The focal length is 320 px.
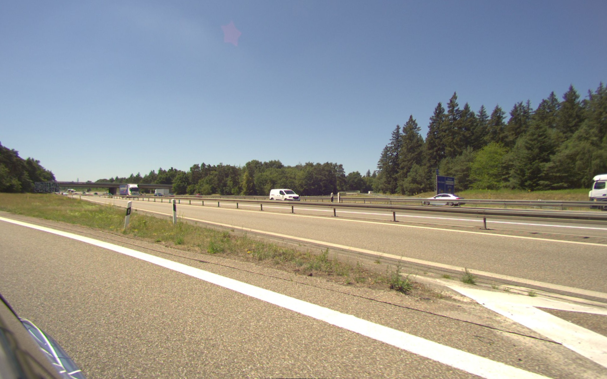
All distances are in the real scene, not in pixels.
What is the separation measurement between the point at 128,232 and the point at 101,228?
203 centimetres

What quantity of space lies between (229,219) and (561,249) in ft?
44.8

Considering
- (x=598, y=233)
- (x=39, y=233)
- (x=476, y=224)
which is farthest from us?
(x=476, y=224)

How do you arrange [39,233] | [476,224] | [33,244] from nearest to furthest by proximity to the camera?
1. [33,244]
2. [39,233]
3. [476,224]

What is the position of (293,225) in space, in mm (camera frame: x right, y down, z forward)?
(-239, 1524, 13416)

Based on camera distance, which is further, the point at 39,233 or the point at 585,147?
the point at 585,147

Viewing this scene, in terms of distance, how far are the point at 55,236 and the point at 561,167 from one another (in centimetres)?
8965

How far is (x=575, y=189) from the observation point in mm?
69985

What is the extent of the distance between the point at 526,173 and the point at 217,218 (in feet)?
266

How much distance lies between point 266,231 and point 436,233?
5754 millimetres

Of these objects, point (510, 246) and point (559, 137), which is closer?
point (510, 246)

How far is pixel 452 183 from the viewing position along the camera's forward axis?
2627 inches

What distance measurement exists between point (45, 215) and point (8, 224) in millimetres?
4543

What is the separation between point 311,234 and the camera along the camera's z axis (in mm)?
10482

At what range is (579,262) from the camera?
5.99m

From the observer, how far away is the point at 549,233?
11289 millimetres

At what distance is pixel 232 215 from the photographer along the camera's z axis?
63.8 feet

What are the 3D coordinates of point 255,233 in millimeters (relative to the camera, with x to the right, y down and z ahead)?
(-1487, 1504, 10804)

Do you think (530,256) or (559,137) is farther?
(559,137)

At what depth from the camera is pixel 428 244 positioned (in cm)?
826

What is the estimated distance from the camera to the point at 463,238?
916 centimetres

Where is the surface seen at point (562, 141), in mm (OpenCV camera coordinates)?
(63843, -11031, 76397)

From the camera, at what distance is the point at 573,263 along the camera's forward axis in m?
5.98
